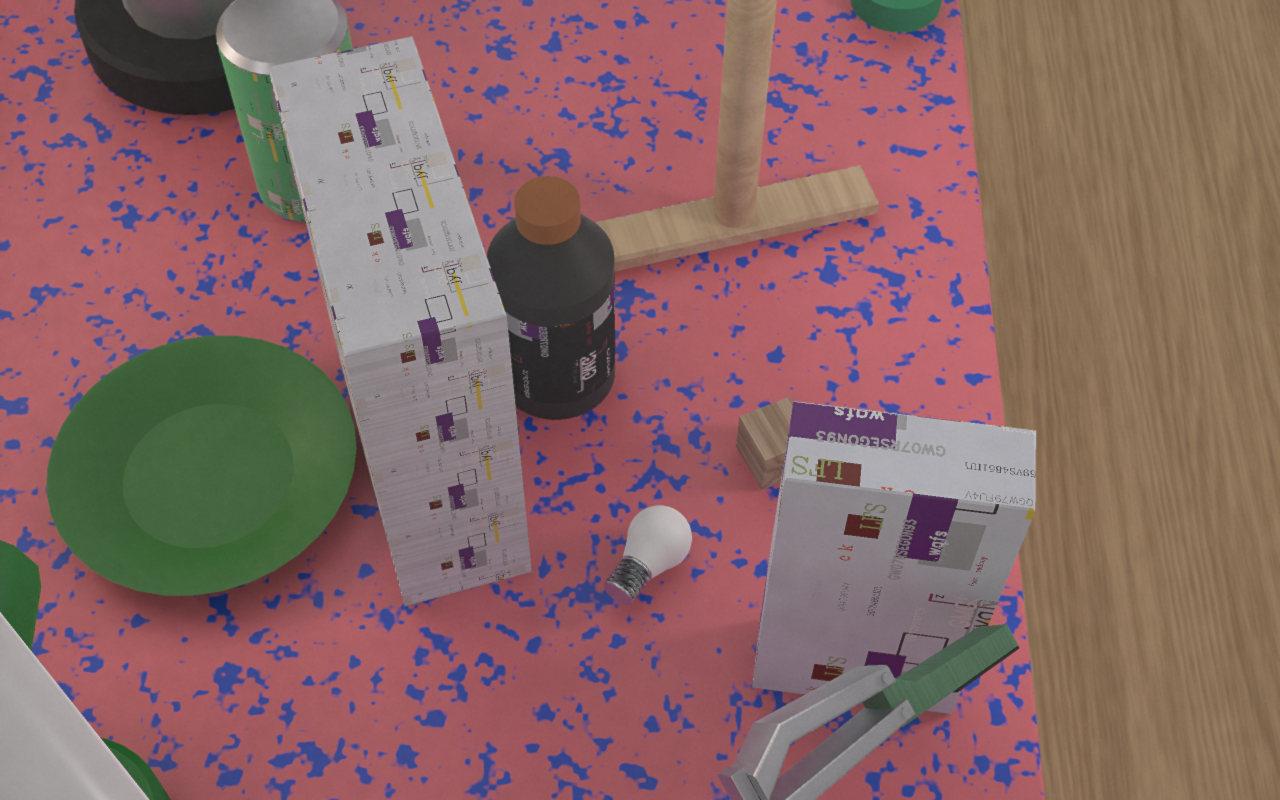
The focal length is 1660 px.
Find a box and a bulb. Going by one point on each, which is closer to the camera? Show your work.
Box: at (887, 541), depth: about 64.0 cm
Bulb: at (649, 551), depth: about 77.9 cm
Depths: 64.0 < 77.9
Answer: box
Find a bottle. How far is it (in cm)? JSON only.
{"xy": [556, 301], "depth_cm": 77.1}
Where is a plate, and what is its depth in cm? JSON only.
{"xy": [201, 465], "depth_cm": 82.8}
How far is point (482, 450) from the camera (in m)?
0.700
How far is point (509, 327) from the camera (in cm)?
79.6
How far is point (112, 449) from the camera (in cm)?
82.8
